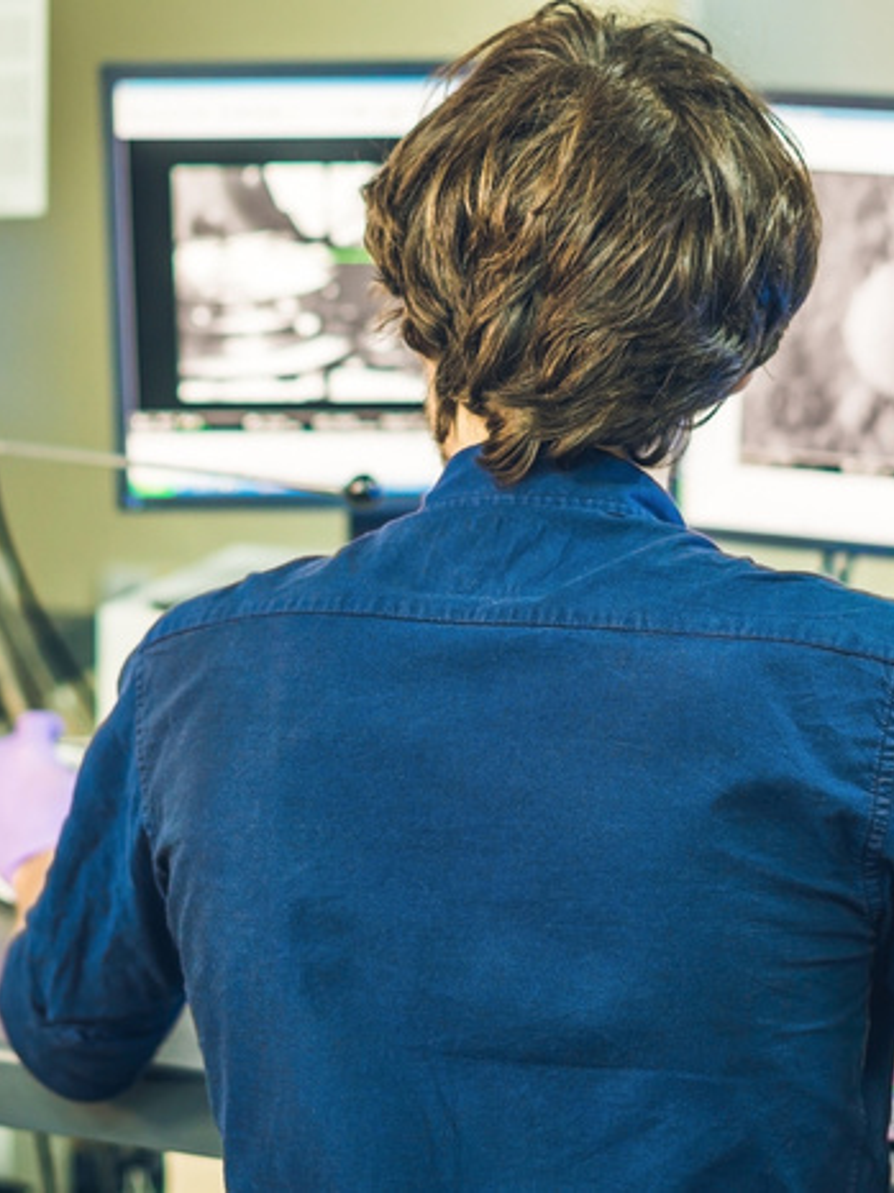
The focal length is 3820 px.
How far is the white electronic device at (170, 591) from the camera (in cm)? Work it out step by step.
Endpoints: (96, 720), (321, 551)
Physical size ≈ 17.5 cm
Apparent size = √((321 - 96)² + (720 - 551)²) = 281 px
Distance from the camera = focal length × physical size / apparent size = 3820 × 17.5 / 281 = 237.9 cm
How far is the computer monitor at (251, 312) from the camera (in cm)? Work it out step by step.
Endpoints: (270, 66), (273, 506)
Physical size ≈ 28.4 cm
Apparent size = √((273 - 270)² + (506 - 66)²) = 440 px
Distance from the camera = focal length × physical size / apparent size = 3820 × 28.4 / 440 = 246.6 cm
